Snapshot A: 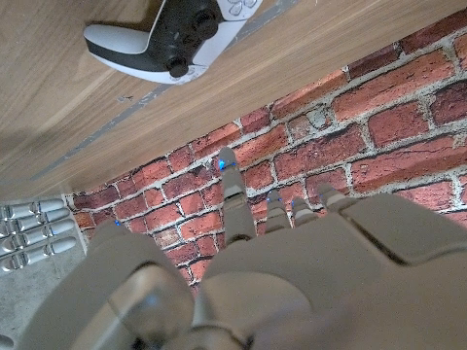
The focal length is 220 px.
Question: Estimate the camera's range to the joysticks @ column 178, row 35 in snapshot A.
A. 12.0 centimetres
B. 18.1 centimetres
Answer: B

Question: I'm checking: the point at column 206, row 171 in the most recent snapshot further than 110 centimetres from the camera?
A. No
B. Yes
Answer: A

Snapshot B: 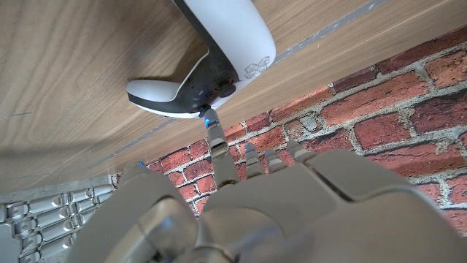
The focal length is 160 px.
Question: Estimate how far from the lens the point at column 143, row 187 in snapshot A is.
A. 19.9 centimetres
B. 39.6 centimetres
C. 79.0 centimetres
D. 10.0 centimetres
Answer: C

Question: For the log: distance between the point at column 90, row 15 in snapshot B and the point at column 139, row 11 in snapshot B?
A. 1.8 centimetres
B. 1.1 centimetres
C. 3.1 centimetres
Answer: C

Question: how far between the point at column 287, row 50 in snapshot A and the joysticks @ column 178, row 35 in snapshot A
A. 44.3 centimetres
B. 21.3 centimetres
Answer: B

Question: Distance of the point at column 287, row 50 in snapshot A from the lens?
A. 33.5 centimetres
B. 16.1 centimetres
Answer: A

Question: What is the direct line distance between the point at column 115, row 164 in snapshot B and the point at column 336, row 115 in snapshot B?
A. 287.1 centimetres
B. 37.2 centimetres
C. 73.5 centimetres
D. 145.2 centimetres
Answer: C

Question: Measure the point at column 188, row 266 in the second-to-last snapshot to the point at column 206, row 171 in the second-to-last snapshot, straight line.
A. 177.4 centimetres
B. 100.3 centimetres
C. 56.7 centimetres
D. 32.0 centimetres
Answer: D

